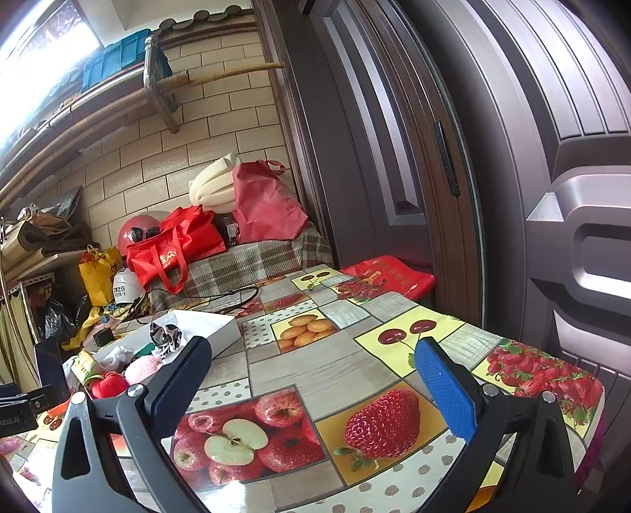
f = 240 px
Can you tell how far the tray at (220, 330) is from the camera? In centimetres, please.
36.1 cm
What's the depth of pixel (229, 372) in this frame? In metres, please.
0.301 m
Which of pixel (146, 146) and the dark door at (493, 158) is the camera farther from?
Pixel (146, 146)
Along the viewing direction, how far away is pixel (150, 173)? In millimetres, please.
936 mm
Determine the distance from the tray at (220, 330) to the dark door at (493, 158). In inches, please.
22.4 in
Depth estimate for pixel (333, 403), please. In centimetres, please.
21.0 cm
